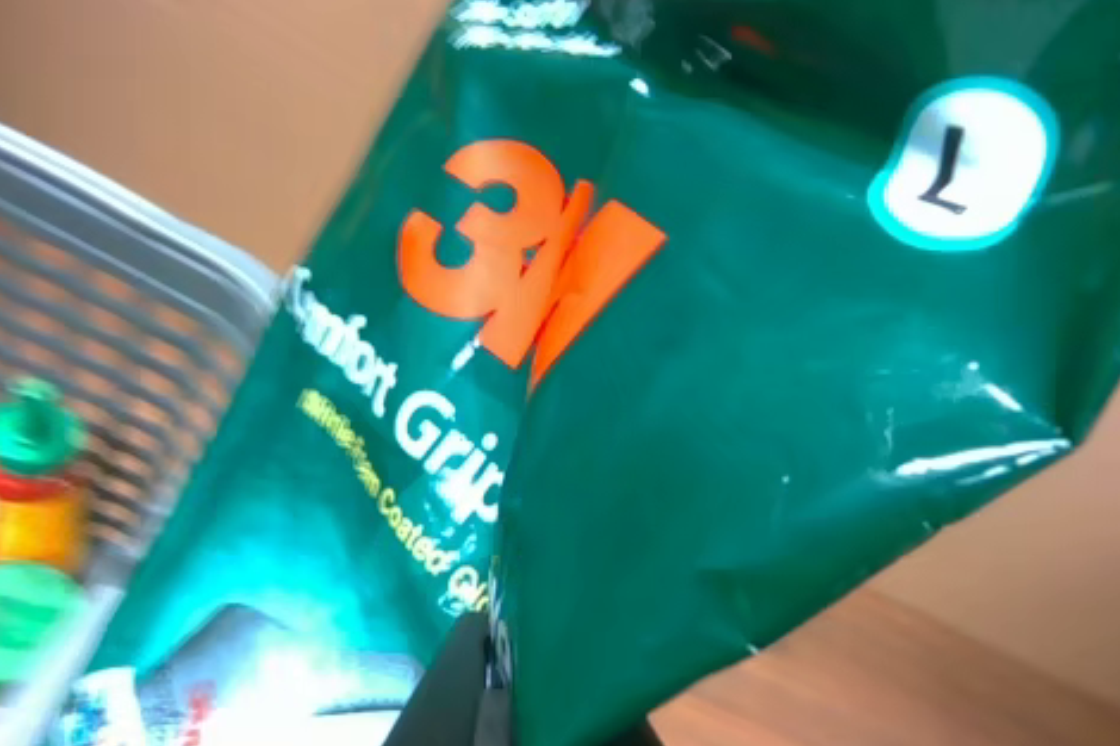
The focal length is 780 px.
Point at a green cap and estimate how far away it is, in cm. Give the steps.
Position in the image: (32, 432)
Edges: (4, 404), (65, 464)
Size in pixels = sqrt((65 - 4)**2 + (464 - 404)**2) = 86 px
Actual size ~ 4.0 cm
Distance = focal length * actual size / size in pixels = 780 * 4.0 / 86 = 36.3 cm
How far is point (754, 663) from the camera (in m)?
0.721
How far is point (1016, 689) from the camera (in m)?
0.859
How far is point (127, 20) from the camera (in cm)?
63.5
